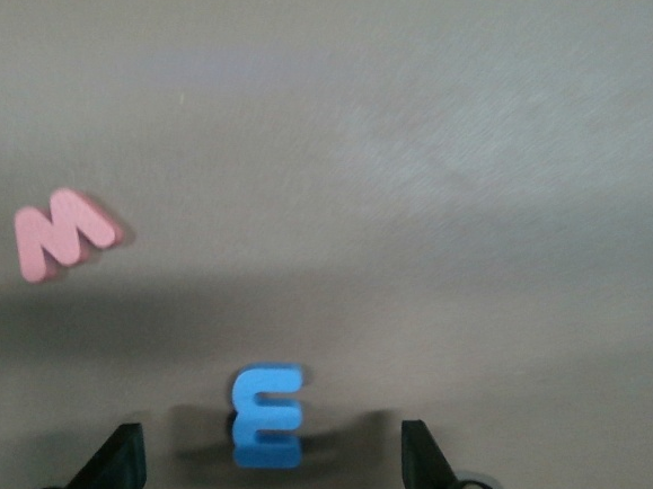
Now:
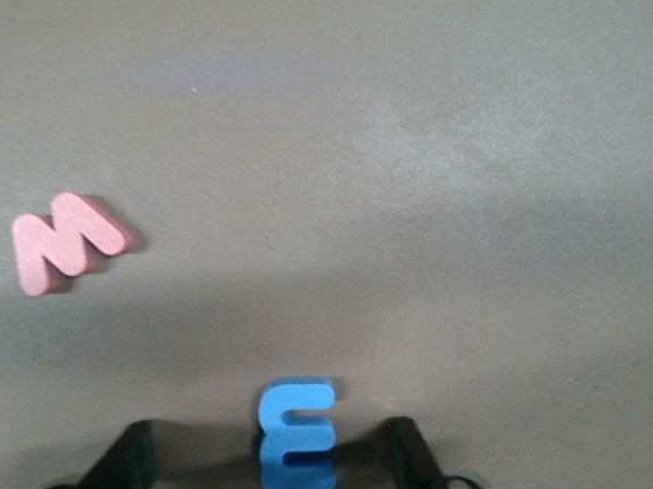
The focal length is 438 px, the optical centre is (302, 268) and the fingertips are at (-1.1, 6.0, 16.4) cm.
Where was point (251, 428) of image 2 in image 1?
[226, 407]
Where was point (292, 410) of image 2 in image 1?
[263, 392]
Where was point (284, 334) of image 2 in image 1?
[258, 324]
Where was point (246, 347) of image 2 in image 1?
[223, 335]
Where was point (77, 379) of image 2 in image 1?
[70, 360]
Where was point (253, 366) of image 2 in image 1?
[229, 352]
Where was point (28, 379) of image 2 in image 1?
[26, 359]
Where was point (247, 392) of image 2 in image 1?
[224, 375]
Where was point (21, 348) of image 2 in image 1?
[21, 332]
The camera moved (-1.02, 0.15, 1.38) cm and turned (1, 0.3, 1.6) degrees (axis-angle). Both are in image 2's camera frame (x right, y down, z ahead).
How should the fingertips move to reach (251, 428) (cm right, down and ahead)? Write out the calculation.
Same point in image 1: (226, 407)
Lens distortion: small
Without the rotation = (226, 407) rotated by (-1, -0.3, -1.6) degrees = (227, 418)
Shift in x = 227 - 251 = -24 px
Pixels from centre = 227 - 302 = -75 px
Depth = (focal length × move right - pixels from centre × move ahead) / shift = (438 × (-1.02) - (-75) × 1.38) / (-24) = (-446.76 - (-103.5)) / (-24) = -343.26 / (-24) = 14.3 cm
Right of the camera = (x - centre x) × depth / focal length = (251 - 302) × 14.3 / 438 = -1.7 cm
Down from the camera = (y - centre y) × depth / focal length = (428 - 268) × 14.3 / 438 = 5.2 cm
Offset = (right, down, depth) - fingertips = (-1.7, 5.2, 14.3) - (-1.1, 6.0, 16.4) = (-0.6, -0.8, -2.1) cm
Would the fingertips close on that exact spot? yes
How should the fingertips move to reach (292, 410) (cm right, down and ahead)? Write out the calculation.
Same point in image 1: (263, 392)
Lens distortion: small
Without the rotation = (263, 392) rotated by (-1, -0.3, -1.6) degrees = (264, 401)
Shift in x = 264 - 292 = -28 px
Pixels from centre = 264 - 302 = -38 px
Depth = (focal length × move right - pixels from centre × move ahead) / shift = (438 × (-1.02) - (-38) × 1.38) / (-28) = (-446.76 - (-52.44)) / (-28) = -394.32 / (-28) = 14.1 cm
Right of the camera = (x - centre x) × depth / focal length = (292 - 302) × 14.1 / 438 = -0.3 cm
Down from the camera = (y - centre y) × depth / focal length = (410 - 268) × 14.1 / 438 = 4.6 cm
Offset = (right, down, depth) - fingertips = (-0.3, 4.6, 14.1) - (-1.1, 6.0, 16.4) = (0.8, -1.4, -2.3) cm
Would the fingertips close on that exact spot? maybe
